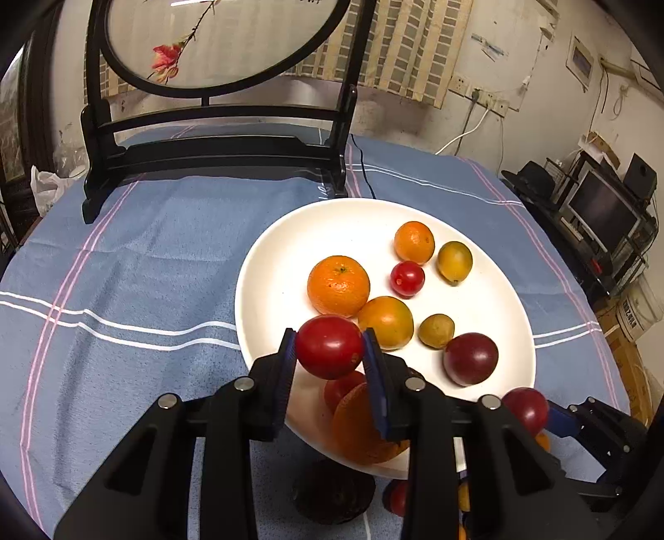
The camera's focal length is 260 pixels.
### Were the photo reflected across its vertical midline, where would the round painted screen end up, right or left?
right

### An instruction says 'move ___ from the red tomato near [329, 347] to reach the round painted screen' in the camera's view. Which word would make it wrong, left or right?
right

